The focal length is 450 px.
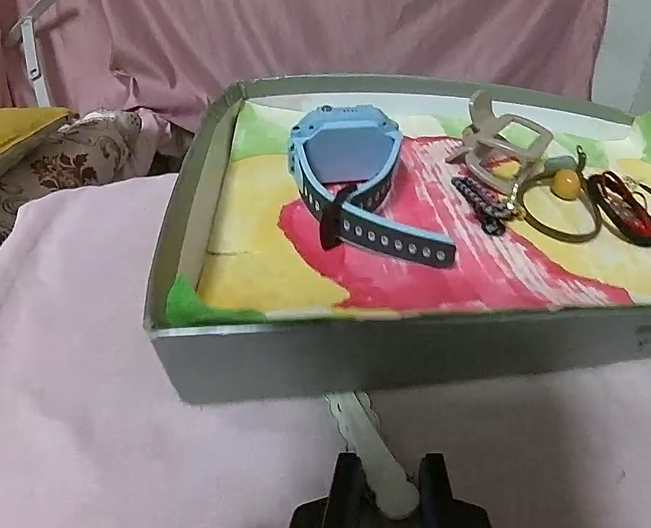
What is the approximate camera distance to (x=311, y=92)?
31.3 centimetres

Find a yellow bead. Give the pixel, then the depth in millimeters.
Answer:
[566,182], 231 millimeters

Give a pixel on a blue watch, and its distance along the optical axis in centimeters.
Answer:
(347,173), 22.8 centimeters

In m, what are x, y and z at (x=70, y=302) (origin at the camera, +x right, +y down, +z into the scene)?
(-0.116, 0.011, 0.178)

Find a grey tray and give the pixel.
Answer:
(456, 361)

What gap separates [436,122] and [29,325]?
29.1 cm

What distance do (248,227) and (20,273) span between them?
128 mm

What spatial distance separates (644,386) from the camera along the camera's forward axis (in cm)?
13.8

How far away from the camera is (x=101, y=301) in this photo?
0.582 feet

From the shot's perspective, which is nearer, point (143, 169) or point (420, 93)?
point (420, 93)

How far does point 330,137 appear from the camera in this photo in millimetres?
212

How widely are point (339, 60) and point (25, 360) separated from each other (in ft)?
3.630

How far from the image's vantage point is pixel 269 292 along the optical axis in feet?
0.550

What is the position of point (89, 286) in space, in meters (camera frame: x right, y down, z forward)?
(-0.109, 0.005, 0.185)

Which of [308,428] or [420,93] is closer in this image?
[308,428]

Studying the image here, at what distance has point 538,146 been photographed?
0.224 meters

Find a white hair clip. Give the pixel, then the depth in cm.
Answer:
(376, 454), 12.2 cm

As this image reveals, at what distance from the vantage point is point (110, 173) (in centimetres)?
77.7

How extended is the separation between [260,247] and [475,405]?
111 mm

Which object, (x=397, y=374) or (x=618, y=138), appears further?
(x=618, y=138)

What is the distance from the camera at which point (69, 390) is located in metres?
0.142
